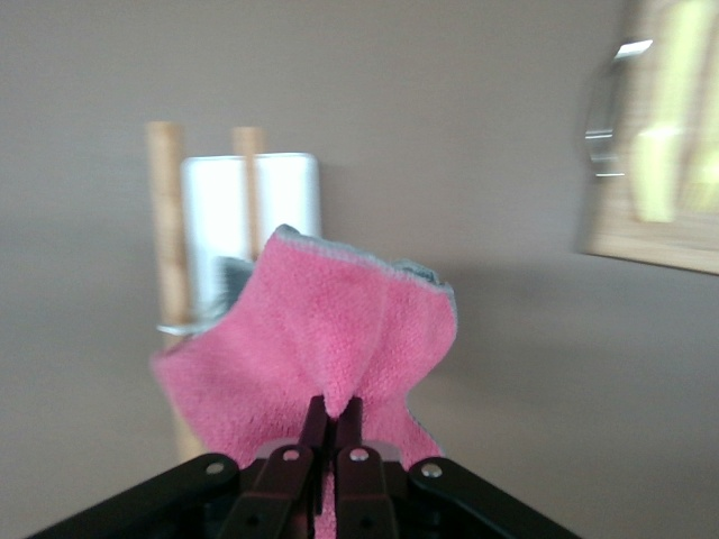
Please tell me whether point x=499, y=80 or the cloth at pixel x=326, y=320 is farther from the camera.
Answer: Point x=499, y=80 is the farther one.
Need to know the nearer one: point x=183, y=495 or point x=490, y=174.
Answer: point x=183, y=495
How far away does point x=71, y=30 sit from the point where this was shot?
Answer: 0.365 m.
